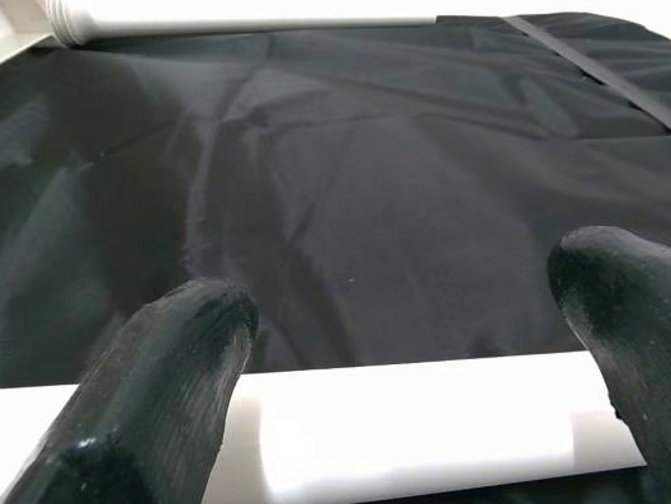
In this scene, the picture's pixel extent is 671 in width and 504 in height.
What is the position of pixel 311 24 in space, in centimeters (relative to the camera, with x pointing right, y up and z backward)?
(-2.5, 23.3, -51.7)

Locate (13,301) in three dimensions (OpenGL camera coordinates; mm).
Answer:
(-111, -17, -181)

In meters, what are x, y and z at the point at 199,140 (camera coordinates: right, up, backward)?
(-0.083, 0.069, -0.316)

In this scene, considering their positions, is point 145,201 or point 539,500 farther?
point 145,201

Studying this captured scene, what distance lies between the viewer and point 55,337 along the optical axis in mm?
169

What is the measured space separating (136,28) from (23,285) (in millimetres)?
394

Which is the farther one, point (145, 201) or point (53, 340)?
point (145, 201)

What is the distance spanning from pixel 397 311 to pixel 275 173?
130 mm

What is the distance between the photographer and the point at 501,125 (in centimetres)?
34.6

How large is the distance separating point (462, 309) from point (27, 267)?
0.163 metres

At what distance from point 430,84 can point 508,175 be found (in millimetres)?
149

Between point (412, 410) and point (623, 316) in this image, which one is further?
point (412, 410)

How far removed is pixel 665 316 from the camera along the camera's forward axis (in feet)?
0.219

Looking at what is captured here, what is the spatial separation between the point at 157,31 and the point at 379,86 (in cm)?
25.1

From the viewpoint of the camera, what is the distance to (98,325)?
17.3 centimetres

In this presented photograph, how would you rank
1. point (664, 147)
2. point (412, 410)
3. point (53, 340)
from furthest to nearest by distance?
1. point (664, 147)
2. point (53, 340)
3. point (412, 410)

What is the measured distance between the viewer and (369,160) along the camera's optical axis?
295 mm

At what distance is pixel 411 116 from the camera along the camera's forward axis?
0.352 m

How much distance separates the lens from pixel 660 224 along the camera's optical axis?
0.252m

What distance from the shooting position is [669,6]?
502 mm

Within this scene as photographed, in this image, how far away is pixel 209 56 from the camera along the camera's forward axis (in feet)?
1.490

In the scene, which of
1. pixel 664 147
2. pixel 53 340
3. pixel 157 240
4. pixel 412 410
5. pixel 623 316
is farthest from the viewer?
pixel 664 147

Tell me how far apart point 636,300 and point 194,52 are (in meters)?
0.467
